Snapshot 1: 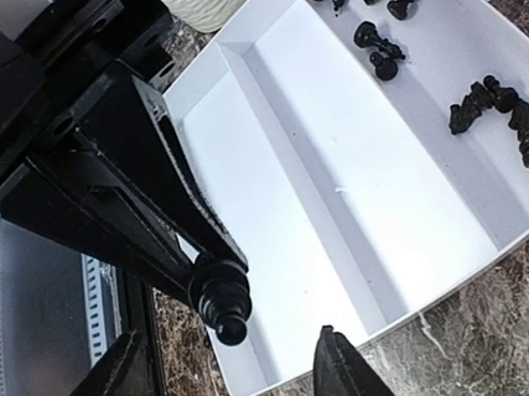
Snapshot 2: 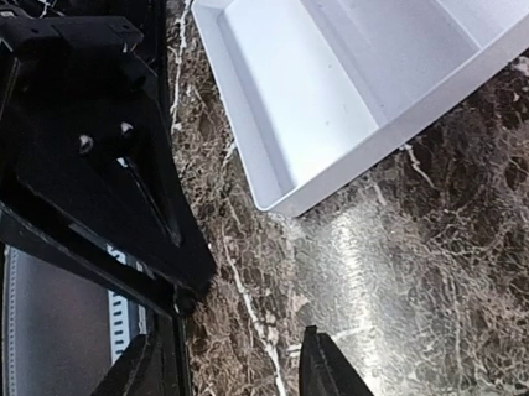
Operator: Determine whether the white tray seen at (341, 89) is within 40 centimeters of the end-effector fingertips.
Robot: Yes
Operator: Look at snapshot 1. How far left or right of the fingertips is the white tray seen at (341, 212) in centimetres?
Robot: right by 7.1
